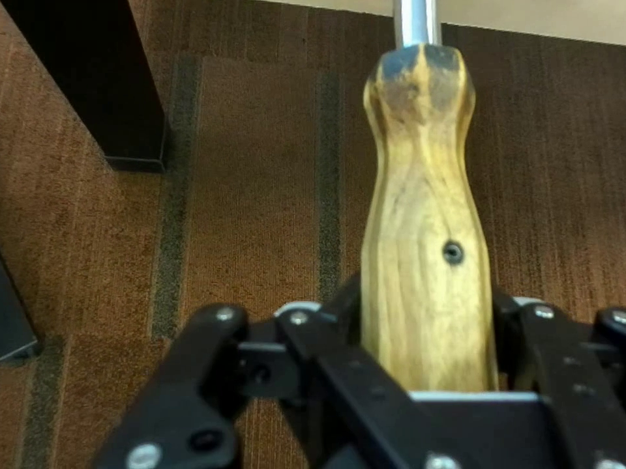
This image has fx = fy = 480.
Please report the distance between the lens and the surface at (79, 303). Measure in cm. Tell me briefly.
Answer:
The distance between the lens and the surface at (79, 303) is 92.3 centimeters.
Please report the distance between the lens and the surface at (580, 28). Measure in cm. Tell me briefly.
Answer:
The distance between the lens and the surface at (580, 28) is 49.6 centimeters.
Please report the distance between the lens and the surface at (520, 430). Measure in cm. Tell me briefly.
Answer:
The distance between the lens and the surface at (520, 430) is 8.6 centimeters.
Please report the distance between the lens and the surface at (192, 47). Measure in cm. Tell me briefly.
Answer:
The distance between the lens and the surface at (192, 47) is 109.4 centimeters.
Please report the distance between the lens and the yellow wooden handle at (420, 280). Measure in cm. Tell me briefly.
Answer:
The distance between the lens and the yellow wooden handle at (420, 280) is 13.0 centimeters.
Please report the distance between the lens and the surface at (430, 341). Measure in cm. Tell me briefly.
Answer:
The distance between the lens and the surface at (430, 341) is 12.4 centimeters.
